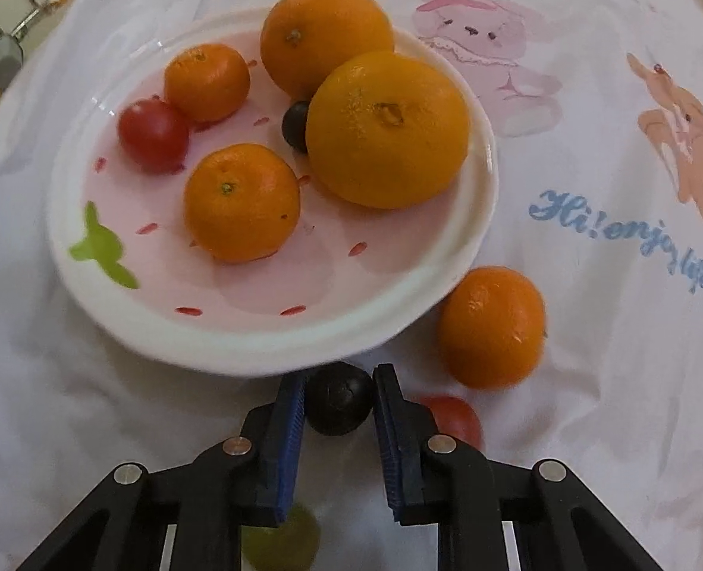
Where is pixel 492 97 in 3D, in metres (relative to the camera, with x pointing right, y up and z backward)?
(0.074, 0.097, -0.163)

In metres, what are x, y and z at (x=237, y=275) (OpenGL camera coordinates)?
(-0.045, 0.004, -0.140)

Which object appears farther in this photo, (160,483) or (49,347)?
(49,347)

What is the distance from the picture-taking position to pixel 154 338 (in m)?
0.108

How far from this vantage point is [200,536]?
50 mm

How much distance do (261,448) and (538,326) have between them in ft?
0.303

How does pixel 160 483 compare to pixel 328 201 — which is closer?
pixel 160 483

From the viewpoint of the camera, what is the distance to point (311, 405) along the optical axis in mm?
112

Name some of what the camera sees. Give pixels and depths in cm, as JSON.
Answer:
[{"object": "white cloth", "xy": [621, 363], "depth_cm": 12.4}, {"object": "red tomato", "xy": [153, 133], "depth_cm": 13.4}, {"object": "white plate", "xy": [259, 346], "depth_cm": 11.4}, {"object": "loose mandarin", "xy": [492, 328], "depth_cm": 10.8}, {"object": "dark grape", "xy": [297, 125], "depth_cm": 14.6}, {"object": "green grape", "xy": [282, 545], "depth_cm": 9.6}]

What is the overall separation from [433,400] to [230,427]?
0.074 metres

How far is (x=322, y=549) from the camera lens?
0.361ft

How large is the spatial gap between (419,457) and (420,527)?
0.061 m

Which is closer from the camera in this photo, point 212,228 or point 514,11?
point 212,228

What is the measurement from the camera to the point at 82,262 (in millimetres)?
114

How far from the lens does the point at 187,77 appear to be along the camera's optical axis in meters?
0.136

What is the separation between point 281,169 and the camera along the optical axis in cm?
12.5

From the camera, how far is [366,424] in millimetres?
125

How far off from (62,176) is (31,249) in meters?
0.044
